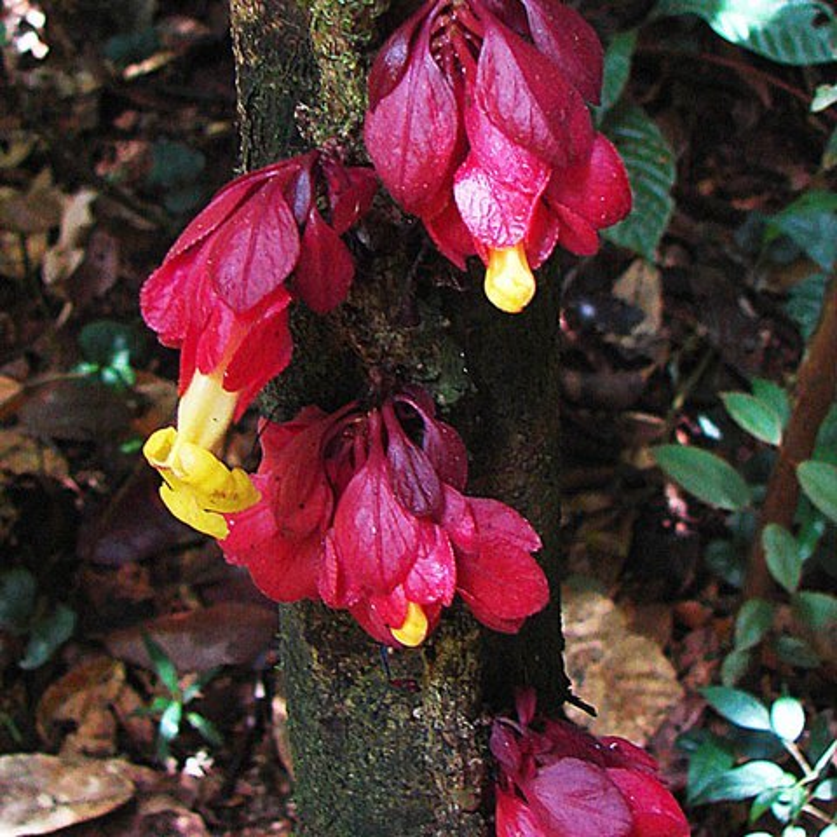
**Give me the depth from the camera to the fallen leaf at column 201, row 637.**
~694 mm

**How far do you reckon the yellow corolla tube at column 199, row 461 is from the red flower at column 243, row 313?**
~29 mm

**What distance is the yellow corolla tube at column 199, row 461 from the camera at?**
~342 mm

